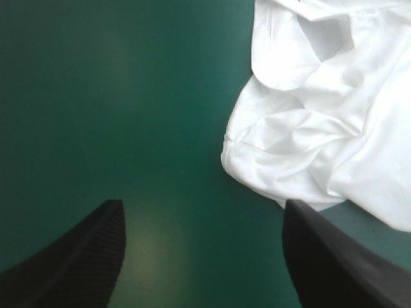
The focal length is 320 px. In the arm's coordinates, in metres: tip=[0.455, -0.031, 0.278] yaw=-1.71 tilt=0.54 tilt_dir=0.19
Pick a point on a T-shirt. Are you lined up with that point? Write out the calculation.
T-shirt: pixel (308, 135)
Where the gripper would land: (244, 197)
Gap right in the picture ≈ 0.064 m
Gap up in the picture ≈ 0.057 m
Picture right, in the arm's axes = (cos(yaw), sin(yaw)) = (cos(-1.71), sin(-1.71)) = (-0.139, -0.990)
Picture up, in the arm's axes = (-sin(yaw), cos(yaw)) = (0.990, -0.139)
Move = gap right × picture right + gap up × picture up = 0.064 × (-0.139, -0.990) + 0.057 × (0.990, -0.139) = (0.048, -0.071) m
New position = tip + move = (0.455, -0.031) + (0.048, -0.071) = (0.503, -0.102) m
Distance to move = √(0.048² + (-0.071)²) = 0.086 m
Lined up (within 0.02 m)? 0.086 ≥ 0.02, so no
